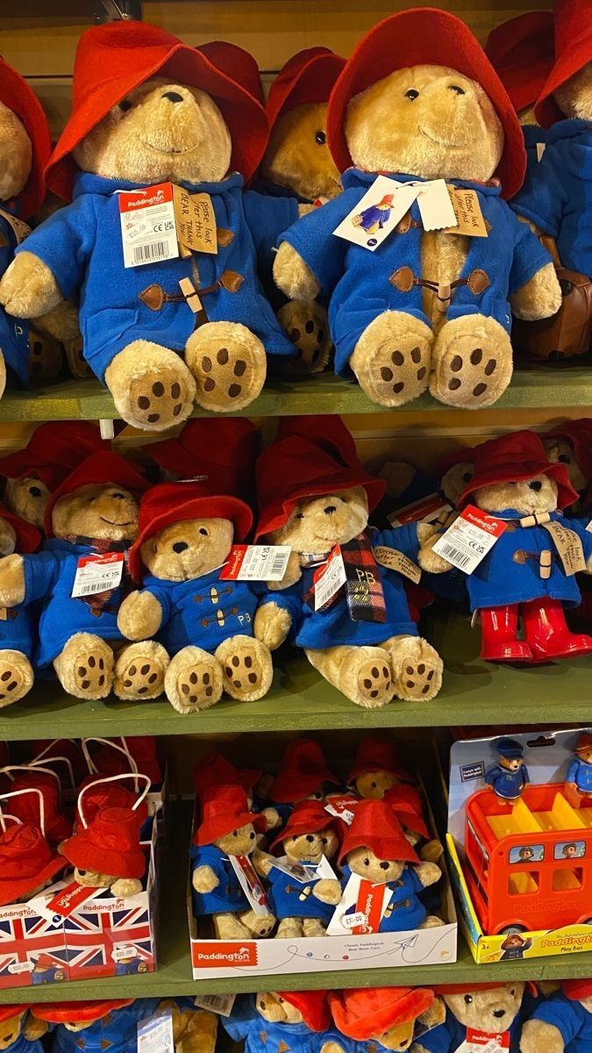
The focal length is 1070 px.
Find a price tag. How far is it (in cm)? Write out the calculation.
Position in the image: (147, 225)
Edge pixels: (146, 262), (150, 186)
Apparent size = sqrt((150 - 146)**2 + (262 - 186)**2) = 76 px
True size ~ 6.6 cm
Depth = focal length * true size / apparent size = 1070 * 6.6 / 76 = 92.9 cm
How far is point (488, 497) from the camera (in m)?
1.101
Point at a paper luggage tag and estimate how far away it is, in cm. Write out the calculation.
Position in the image: (377, 212)
Edge pixels: (345, 240), (417, 183)
Apparent size = sqrt((417 - 345)**2 + (240 - 183)**2) = 92 px
True size ~ 8.1 cm
Depth = focal length * true size / apparent size = 1070 * 8.1 / 92 = 94.2 cm
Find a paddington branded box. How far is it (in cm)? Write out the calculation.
Position in the image: (323, 946)
Edge pixels: (192, 956), (455, 935)
Apparent size = sqrt((455 - 192)**2 + (956 - 935)**2) = 264 px
True size ~ 28.0 cm
Depth = focal length * true size / apparent size = 1070 * 28.0 / 264 = 113.5 cm
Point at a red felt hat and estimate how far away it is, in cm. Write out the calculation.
Position in the image: (136, 65)
Edge pixels: (73, 84), (262, 107)
Apparent size = sqrt((262 - 73)**2 + (107 - 84)**2) = 190 px
True size ~ 17.3 cm
Depth = focal length * true size / apparent size = 1070 * 17.3 / 190 = 97.4 cm
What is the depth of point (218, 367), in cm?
92.5
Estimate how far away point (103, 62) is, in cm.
96.5
